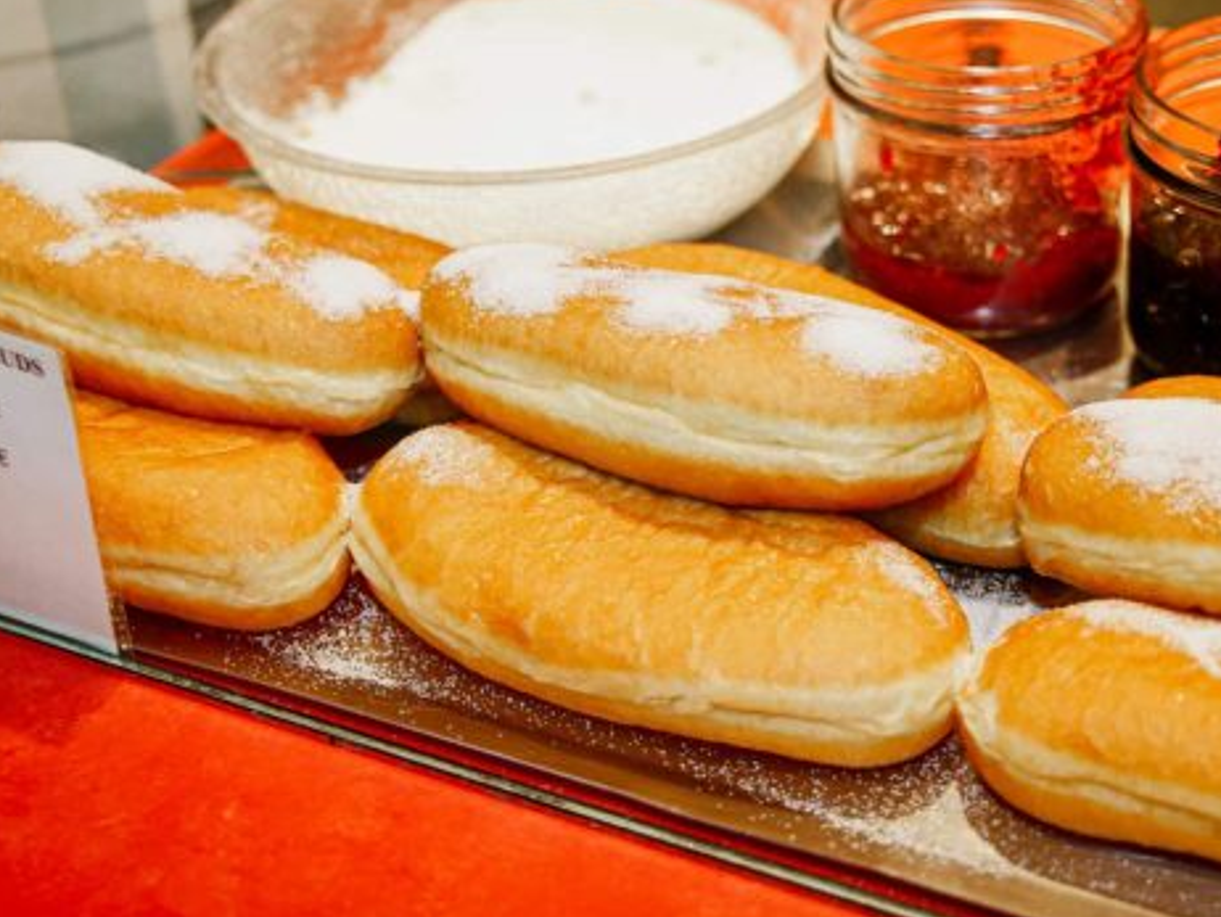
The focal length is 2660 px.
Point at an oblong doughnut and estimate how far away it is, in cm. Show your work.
Position in the image: (659, 601)
Edges: (352, 516), (950, 685)
Apparent span = √((950 - 352)² + (685 - 516)²) = 621 px
Actual span ≈ 16.0 cm
Distance = focal length · actual span / apparent span = 2660 · 16.0 / 621 = 68.5 cm
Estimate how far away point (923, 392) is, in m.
0.687
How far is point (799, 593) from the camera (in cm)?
67.5
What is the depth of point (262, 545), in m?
0.710
